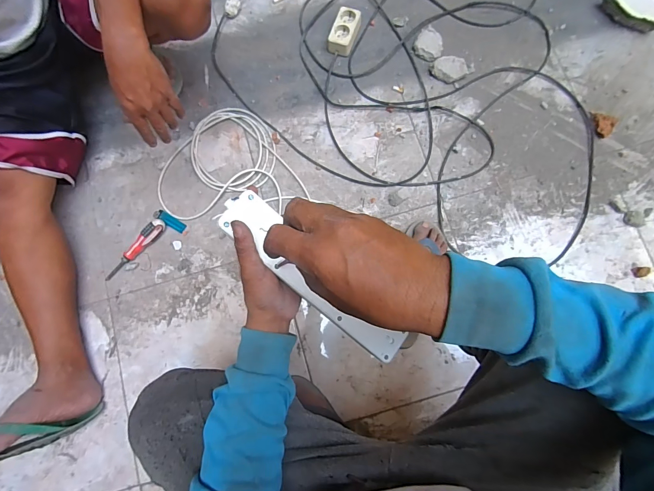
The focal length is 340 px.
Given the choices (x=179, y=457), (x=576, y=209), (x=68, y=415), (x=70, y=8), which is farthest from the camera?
(x=576, y=209)

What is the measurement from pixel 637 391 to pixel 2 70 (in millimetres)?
1000

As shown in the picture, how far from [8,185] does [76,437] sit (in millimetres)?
534

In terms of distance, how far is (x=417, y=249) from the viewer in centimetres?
23.7

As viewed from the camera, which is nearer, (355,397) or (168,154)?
(355,397)

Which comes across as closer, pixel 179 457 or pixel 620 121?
pixel 179 457

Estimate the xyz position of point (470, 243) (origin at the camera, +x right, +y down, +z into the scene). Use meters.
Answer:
(0.326, -0.004, 0.778)

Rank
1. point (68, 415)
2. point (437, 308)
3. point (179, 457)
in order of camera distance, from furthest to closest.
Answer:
point (68, 415)
point (179, 457)
point (437, 308)

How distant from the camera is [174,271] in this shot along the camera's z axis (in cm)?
78.5

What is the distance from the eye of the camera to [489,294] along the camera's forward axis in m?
0.214

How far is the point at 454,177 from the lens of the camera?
0.805 meters

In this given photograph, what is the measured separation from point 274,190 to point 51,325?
0.534 meters

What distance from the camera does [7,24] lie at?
1.966 feet

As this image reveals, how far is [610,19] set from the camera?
0.867m

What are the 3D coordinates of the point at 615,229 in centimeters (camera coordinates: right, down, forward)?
(65.5, -3.6, 77.8)

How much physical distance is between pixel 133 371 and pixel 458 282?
780 mm

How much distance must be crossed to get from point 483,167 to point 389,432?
24.87 inches

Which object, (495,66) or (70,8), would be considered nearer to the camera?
(70,8)

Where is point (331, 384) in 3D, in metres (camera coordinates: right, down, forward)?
(0.009, 0.298, 0.735)

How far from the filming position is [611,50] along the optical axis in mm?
854

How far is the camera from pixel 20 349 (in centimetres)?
75.9

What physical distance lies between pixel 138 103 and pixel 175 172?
0.947 feet

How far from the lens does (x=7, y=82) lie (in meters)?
0.655
